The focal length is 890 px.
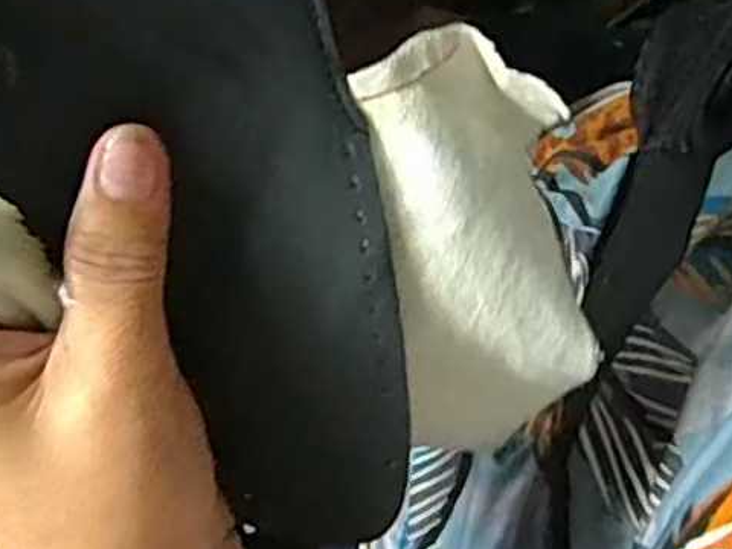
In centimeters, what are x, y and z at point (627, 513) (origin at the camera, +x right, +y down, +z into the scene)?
(7.8, 7.1, 27.5)

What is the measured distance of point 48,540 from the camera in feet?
0.59

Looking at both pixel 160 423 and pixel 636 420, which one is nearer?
pixel 160 423

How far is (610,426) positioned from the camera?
0.28m

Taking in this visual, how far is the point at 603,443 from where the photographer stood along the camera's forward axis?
286 millimetres

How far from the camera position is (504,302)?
21.3 centimetres

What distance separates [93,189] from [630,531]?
0.19m

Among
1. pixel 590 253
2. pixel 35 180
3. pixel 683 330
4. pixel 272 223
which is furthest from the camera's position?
pixel 590 253

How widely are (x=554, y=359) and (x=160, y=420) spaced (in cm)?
9.7

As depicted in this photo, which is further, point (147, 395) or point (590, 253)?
point (590, 253)

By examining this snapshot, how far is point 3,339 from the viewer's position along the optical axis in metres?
0.18

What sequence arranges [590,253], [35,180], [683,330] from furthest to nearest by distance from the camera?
1. [590,253]
2. [683,330]
3. [35,180]

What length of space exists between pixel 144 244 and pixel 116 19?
46 millimetres

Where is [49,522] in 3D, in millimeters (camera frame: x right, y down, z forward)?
(-64, 50, 180)

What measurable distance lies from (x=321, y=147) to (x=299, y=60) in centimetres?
2.0

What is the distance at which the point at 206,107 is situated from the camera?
0.627 ft

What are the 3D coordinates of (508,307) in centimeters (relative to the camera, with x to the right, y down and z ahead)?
(3.4, 0.8, 21.3)

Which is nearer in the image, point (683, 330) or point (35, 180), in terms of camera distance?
point (35, 180)

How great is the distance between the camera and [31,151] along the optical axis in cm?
17.8

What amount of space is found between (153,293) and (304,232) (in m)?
0.04

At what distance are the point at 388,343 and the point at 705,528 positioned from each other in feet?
0.32

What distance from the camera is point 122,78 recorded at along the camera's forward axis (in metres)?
0.18

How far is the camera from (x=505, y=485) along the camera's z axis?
311mm
